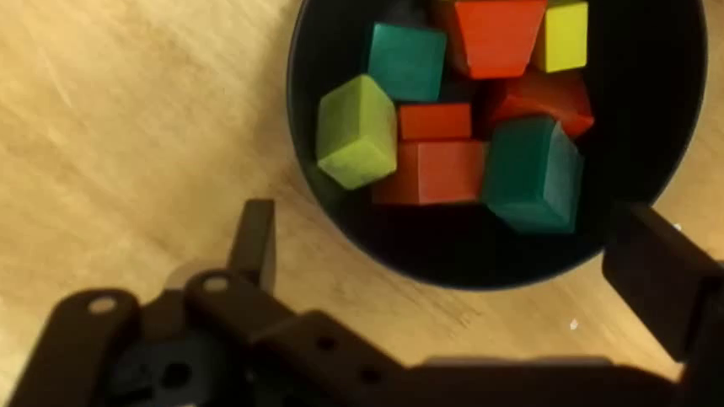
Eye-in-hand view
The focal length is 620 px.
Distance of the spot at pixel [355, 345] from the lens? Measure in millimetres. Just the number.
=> 92
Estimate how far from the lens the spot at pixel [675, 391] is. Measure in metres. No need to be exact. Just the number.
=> 0.08
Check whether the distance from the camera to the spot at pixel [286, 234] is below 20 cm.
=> No.
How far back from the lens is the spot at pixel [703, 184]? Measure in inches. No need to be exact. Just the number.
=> 14
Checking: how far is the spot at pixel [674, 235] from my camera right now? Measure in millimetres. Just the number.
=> 140
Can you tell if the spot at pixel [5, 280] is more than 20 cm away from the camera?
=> Yes.
